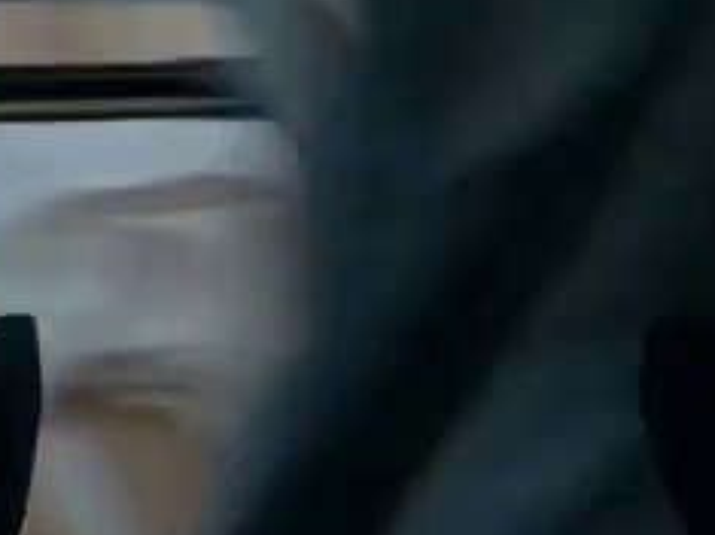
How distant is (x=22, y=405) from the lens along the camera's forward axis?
3.84 inches

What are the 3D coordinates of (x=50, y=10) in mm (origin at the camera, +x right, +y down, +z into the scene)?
(-253, -211, 771)

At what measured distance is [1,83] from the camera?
68.5cm

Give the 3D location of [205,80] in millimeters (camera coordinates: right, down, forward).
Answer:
(-123, -150, 768)

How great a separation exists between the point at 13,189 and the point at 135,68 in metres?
0.216

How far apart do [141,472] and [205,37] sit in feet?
1.388

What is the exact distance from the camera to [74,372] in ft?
1.716

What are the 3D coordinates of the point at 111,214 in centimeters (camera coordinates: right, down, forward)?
(-15.0, -3.2, 58.2)

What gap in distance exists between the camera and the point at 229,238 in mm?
608

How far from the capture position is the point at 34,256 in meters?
0.543

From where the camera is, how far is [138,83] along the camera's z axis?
0.742m

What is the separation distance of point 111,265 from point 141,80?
235 mm

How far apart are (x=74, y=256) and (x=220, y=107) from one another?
233 millimetres

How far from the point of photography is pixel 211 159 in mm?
639

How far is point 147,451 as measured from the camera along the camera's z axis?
1.735 feet

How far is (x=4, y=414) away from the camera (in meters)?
0.092
